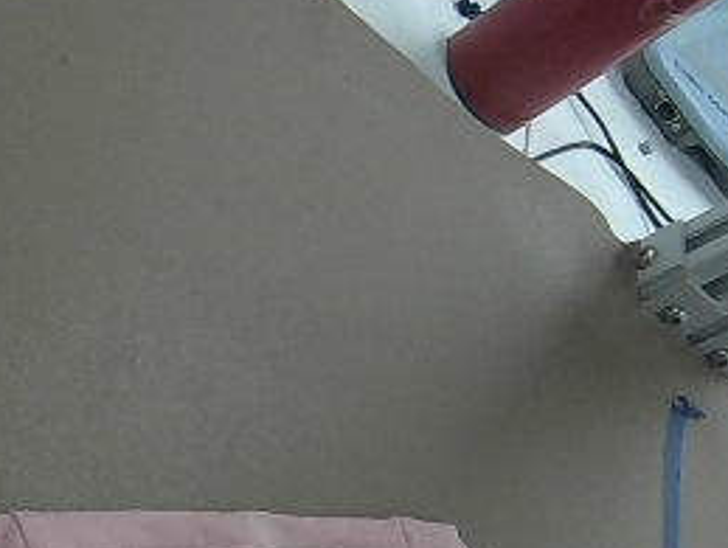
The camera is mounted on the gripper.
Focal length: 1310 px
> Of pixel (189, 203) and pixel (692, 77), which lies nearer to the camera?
Pixel (189, 203), it seems.
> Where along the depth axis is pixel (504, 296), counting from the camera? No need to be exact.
Close to 48 cm.
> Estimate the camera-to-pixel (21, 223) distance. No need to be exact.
Roughly 33 cm.
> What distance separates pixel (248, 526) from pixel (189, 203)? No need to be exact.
About 10 cm apart.
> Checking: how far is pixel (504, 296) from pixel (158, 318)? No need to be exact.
I get 16 cm.
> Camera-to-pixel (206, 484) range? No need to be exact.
34 cm or so.
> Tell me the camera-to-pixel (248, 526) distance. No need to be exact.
Roughly 34 cm from the viewpoint.
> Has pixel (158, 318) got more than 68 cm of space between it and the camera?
no
